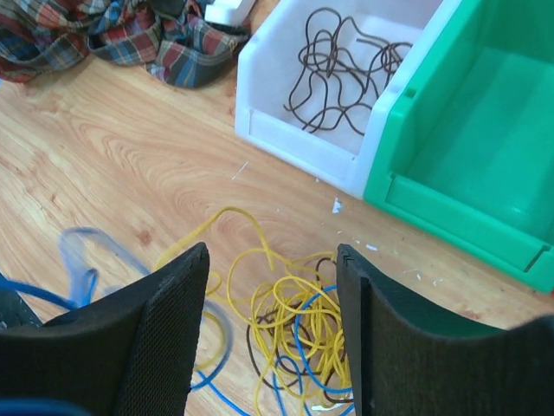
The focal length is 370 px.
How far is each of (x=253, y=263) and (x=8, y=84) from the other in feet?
1.418

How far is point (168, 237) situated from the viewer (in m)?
0.329

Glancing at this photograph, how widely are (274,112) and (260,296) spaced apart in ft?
0.500

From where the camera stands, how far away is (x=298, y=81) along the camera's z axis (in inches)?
12.69

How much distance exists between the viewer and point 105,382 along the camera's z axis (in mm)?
65

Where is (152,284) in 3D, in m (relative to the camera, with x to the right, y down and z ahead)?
(-0.033, 0.021, 0.101)

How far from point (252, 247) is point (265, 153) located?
8.4 centimetres

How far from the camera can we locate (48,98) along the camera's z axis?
0.452 meters

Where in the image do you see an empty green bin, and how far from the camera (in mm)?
(461,217), 217 mm

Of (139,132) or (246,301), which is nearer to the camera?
(246,301)

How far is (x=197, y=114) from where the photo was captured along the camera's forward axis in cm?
36.8

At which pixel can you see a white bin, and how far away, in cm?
(297,130), 27.2 cm

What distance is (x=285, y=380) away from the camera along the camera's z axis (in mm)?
258

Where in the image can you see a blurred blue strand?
(76, 270)

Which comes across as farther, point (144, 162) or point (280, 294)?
point (144, 162)

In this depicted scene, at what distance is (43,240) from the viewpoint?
375 millimetres

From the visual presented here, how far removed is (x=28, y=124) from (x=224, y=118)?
0.262 m

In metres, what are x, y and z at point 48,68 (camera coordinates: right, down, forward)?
(-0.267, -0.162, 0.438)

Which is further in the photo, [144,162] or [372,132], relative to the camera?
[144,162]

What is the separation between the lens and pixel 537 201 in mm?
244
